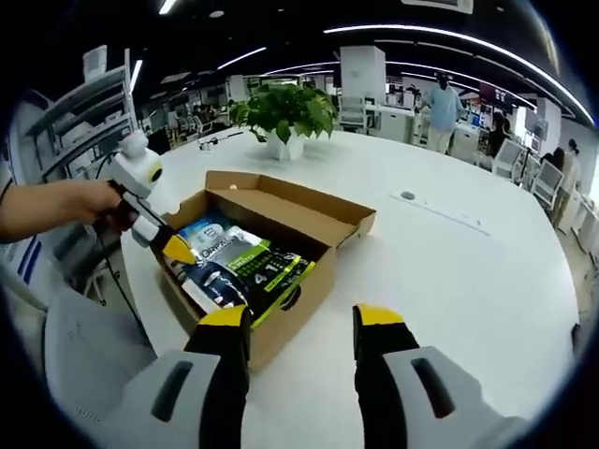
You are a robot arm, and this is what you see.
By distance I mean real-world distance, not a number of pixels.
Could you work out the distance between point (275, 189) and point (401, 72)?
Approximately 6.826 m.
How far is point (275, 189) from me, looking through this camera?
Close to 0.452 m.
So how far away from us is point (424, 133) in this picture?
Roughly 2.253 m.
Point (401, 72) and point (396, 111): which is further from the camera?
I think point (401, 72).
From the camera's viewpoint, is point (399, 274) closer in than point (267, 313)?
No.
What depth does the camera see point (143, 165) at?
Close to 0.190 m.
